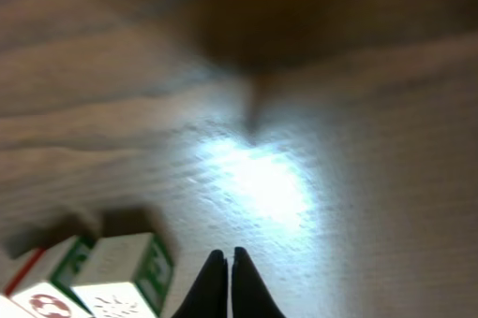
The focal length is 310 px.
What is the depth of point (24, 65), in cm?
11.2
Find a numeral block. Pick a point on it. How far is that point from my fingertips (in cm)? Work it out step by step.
Where the fingertips would meet: pixel (222, 273), depth ≈ 9.5 cm
Numeral block: pixel (120, 285), depth ≈ 12.6 cm
Ahead = object depth - fingertip depth = 12.6 - 9.5 = 3.1 cm
Right of the fingertips ≈ -4.3 cm
Down from the fingertips ≈ 1.7 cm
Distance = sqrt(ahead^2 + right^2 + down^2) = sqrt(3.1^2 + (-4.3)^2 + 1.7^2) = 5.6 cm
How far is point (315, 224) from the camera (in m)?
0.133
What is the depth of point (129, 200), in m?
0.141
